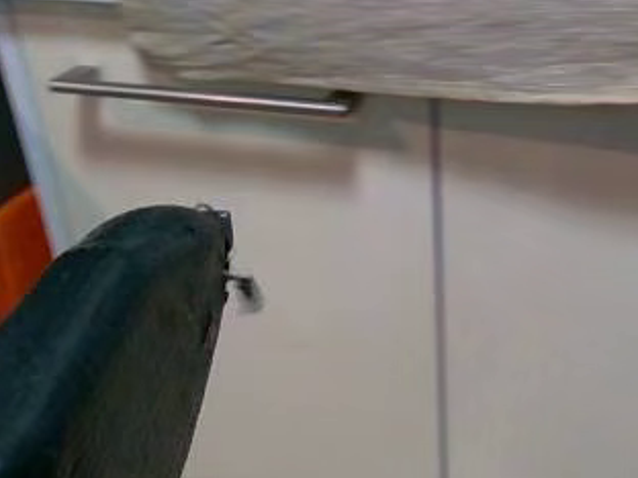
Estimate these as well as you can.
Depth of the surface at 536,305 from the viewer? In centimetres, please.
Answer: It's roughly 50.9 centimetres from the lens.
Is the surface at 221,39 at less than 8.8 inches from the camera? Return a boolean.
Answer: false
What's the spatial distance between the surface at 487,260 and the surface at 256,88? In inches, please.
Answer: Roughly 6.9 inches in a straight line.
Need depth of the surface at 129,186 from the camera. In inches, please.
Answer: The depth is 23.1 inches.
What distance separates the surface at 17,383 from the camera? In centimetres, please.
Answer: Maybe 6.6 centimetres.
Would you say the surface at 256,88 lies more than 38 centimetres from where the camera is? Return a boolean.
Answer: true
